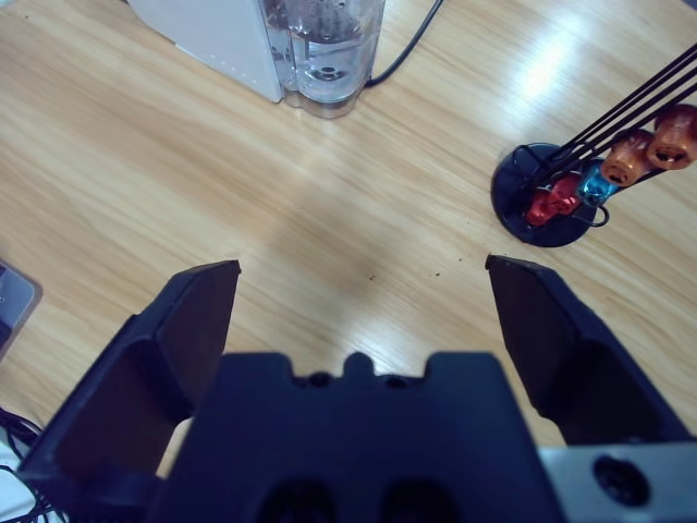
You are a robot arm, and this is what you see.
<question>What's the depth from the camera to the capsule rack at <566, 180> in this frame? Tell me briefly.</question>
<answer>Estimated at 26.4 cm.</answer>
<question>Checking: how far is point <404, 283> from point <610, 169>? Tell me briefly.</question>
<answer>Best guess: 18.0 cm.</answer>
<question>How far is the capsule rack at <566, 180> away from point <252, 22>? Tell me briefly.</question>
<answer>Looks like 27.3 cm.</answer>
